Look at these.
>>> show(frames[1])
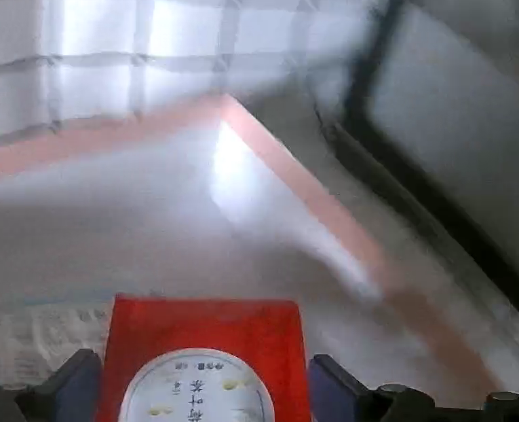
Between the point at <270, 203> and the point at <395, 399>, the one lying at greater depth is the point at <270, 203>.
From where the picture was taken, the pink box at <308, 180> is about 21.9 centimetres away.
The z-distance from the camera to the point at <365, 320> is 21.1 centimetres.
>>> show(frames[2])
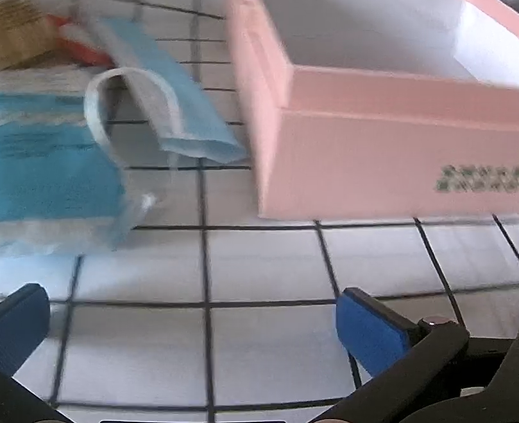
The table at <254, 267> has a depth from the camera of 17.5 centimetres.
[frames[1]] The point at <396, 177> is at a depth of 31.7 centimetres.
